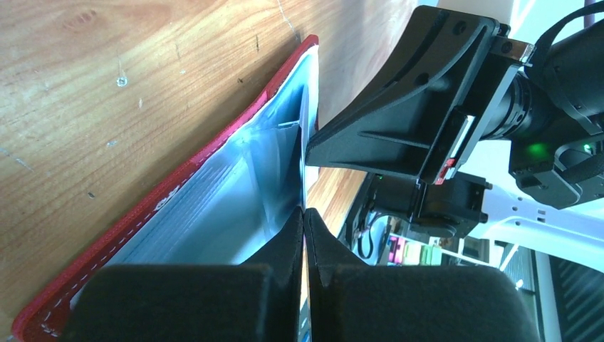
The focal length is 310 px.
Question: how far away is the surface at (162, 119) from the camera in this shot
(Unit: inches)
Answer: 3.7 inches

Question: Find the depth of the surface at (580, 148). (Unit: inches)
Answer: 9.4 inches

Question: Between the surface at (531, 80) and the surface at (184, 70), which is further from where the shot was taken?
Answer: The surface at (531, 80)

Question: What depth would a depth sensor at the camera report for the surface at (70, 327), in inches?
Answer: 1.2 inches

Question: Which would the camera see as farther away: the surface at (544, 184) or the surface at (468, 207)?
Answer: The surface at (468, 207)

Question: I'd like to know the distance between the surface at (531, 80) and the surface at (468, 207). (Unit: inches)
Answer: 7.9 inches

Question: Checking: how far is the surface at (580, 148) from the surface at (544, 184), in inches?
Answer: 1.4 inches

